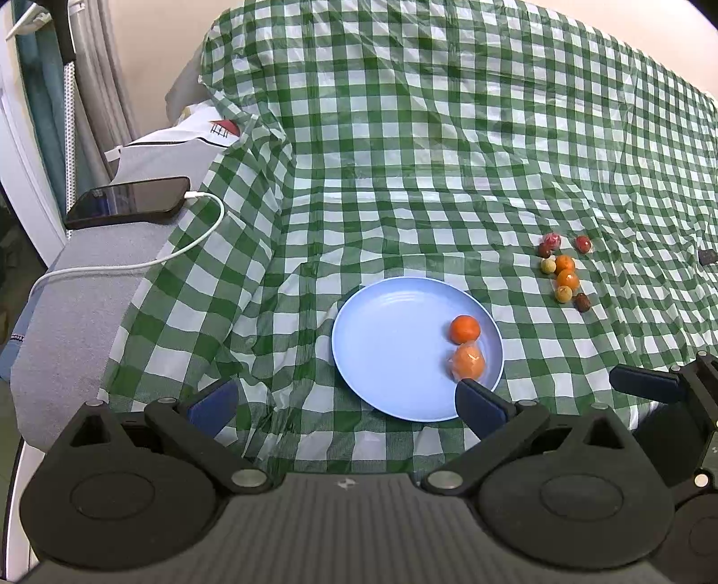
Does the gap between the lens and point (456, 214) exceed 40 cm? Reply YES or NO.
YES

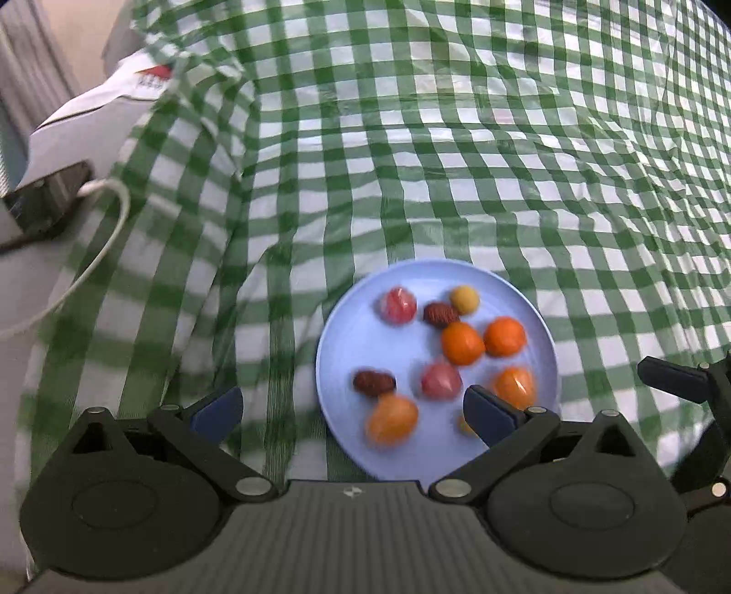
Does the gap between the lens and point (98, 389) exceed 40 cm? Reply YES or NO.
NO

